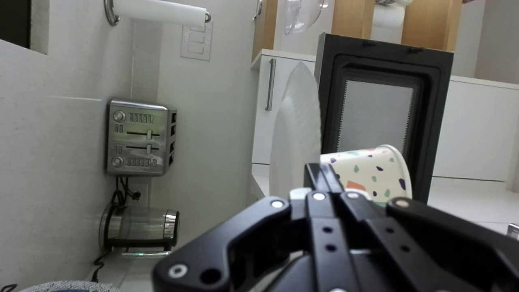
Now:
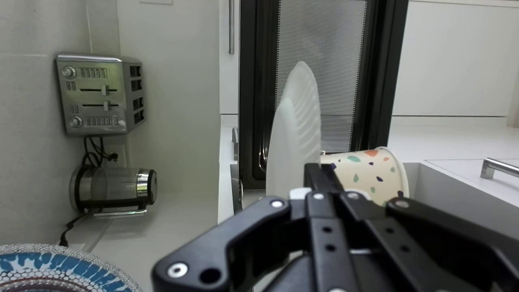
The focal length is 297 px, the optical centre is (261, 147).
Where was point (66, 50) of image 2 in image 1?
[116, 95]
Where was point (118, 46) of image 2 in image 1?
[156, 94]
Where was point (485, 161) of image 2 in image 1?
[509, 226]
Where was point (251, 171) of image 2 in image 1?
hidden
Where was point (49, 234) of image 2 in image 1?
[79, 271]
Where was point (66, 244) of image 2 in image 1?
[97, 282]
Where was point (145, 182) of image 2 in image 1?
[172, 223]
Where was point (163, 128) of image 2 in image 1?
[187, 171]
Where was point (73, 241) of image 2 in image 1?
[102, 281]
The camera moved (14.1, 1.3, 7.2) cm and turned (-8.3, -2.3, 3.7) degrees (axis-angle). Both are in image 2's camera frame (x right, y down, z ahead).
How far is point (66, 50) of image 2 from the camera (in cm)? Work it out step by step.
Match in image 1: (116, 95)
Lens distortion: small
Without the rotation = (116, 95) rotated by (8.3, 2.3, -3.7) degrees = (121, 60)
Shift in x = 121 - 66 = 55 px
Pixels from centre = 121 - 261 = -140 px
Depth = (focal length * move right - pixels from centre * move ahead) / shift = (297 * 14.1 - (-140) * 7.2) / 55 = (4187.7 - (-1008)) / 55 = 5195.7 / 55 = 94.5 cm
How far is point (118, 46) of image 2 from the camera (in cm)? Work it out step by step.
Match in image 1: (156, 94)
Lens distortion: small
Without the rotation = (156, 94) rotated by (8.3, 2.3, -3.7) degrees = (161, 56)
Shift in x = 161 - 118 = 43 px
Pixels from centre = 161 - 261 = -100 px
Depth = (focal length * move right - pixels from centre * move ahead) / shift = (297 * 14.1 - (-100) * 7.2) / 43 = (4187.7 - (-720)) / 43 = 4907.7 / 43 = 114.1 cm
